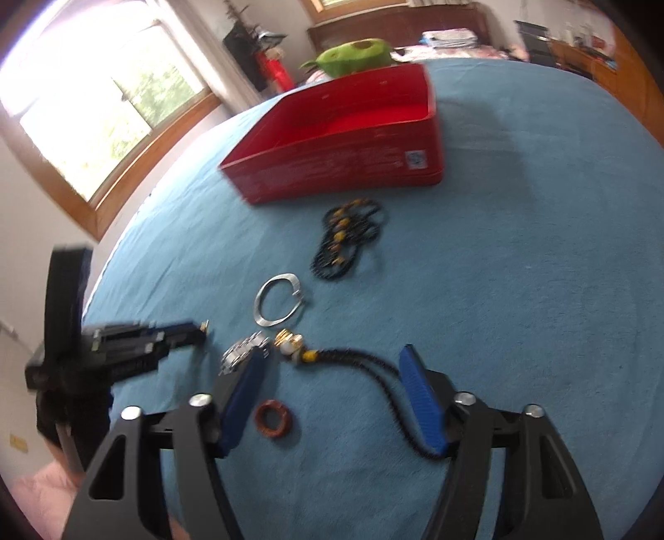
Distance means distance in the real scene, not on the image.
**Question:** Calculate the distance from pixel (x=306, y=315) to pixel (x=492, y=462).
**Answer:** about 16.9 centimetres

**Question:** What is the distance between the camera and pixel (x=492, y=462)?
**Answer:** about 9.7 centimetres

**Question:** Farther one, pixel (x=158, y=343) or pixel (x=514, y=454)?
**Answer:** pixel (x=158, y=343)

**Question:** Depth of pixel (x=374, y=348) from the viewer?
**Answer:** about 16.2 centimetres

